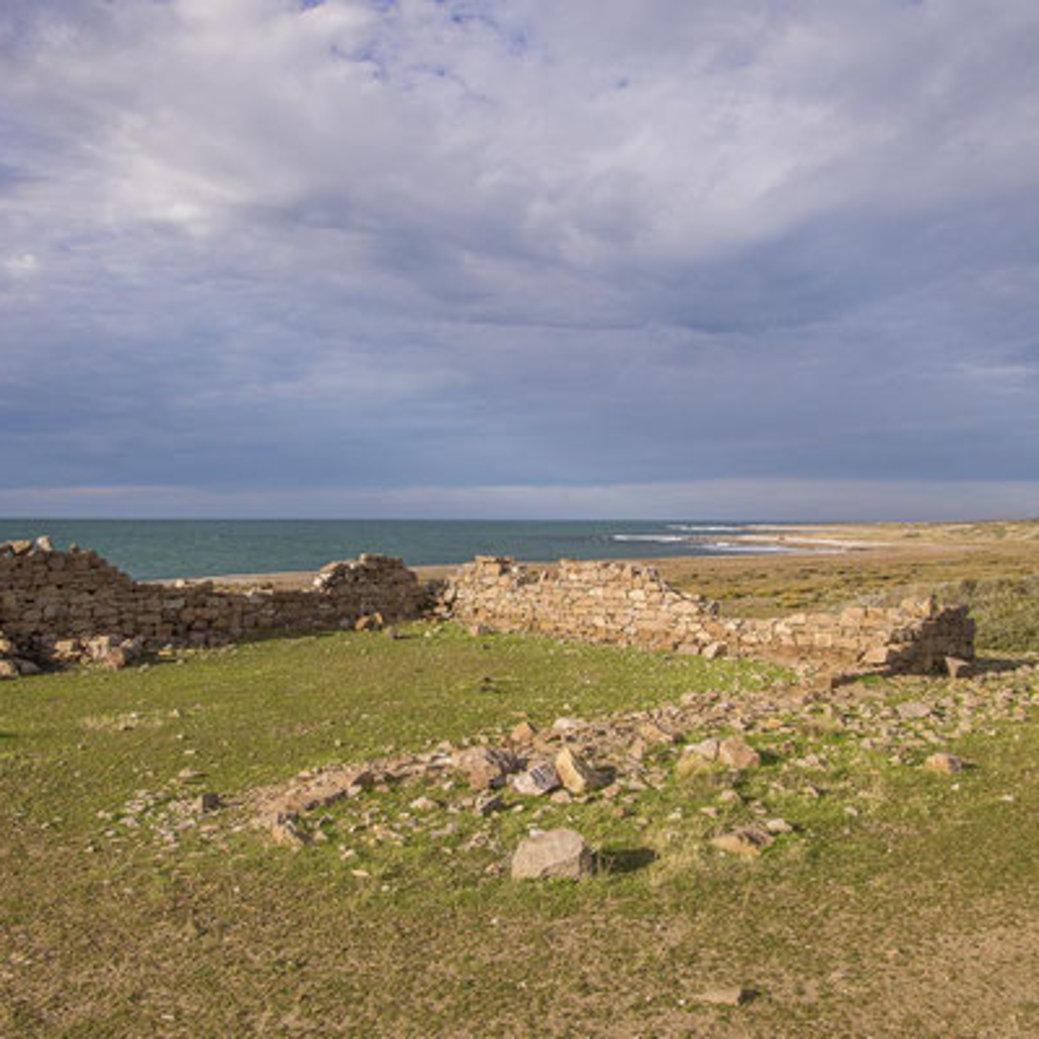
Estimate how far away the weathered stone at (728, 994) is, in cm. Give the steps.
Edge pixels: (691, 995), (758, 995)
True size: about 33.3 cm
Size in the image = 758 - 691 = 67 px
Focal length: about 910 px
Depth = focal length * true size / size in the image = 910 * 33.3 / 67 = 452.3 cm
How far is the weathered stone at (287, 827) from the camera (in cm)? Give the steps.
Edge pixels: (265, 830), (305, 830)
True size: about 30.0 cm
Size in the image = 305 - 265 = 40 px
Depth = focal length * true size / size in the image = 910 * 30.0 / 40 = 682.5 cm
